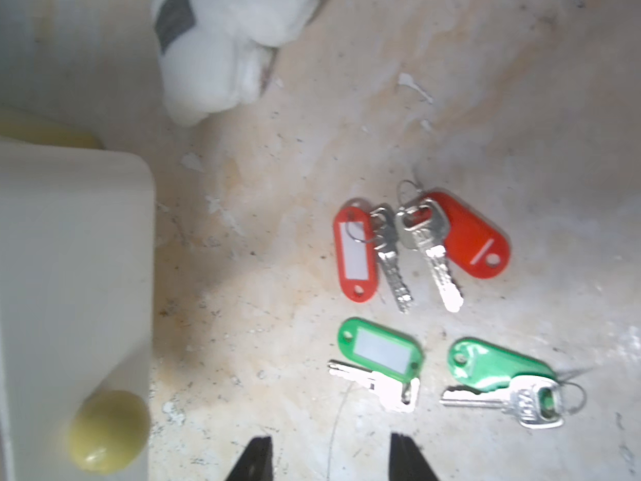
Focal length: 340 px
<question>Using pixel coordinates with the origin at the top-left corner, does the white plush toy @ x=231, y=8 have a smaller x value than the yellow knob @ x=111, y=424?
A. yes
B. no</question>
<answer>B.</answer>
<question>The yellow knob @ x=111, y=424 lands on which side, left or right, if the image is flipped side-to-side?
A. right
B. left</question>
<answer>A.</answer>
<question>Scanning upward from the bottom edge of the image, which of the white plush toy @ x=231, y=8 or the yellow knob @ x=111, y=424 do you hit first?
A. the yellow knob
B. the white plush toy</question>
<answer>A.</answer>
